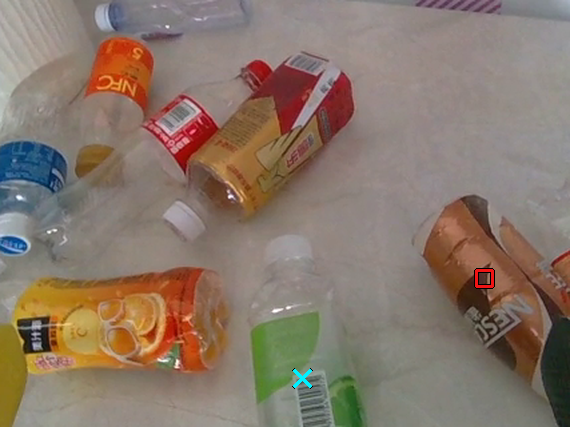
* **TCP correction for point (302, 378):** right by 1.2 cm and down by 15.4 cm
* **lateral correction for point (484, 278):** right
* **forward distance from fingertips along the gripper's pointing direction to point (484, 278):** 16.0 cm
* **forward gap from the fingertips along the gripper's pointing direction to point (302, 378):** 12.4 cm
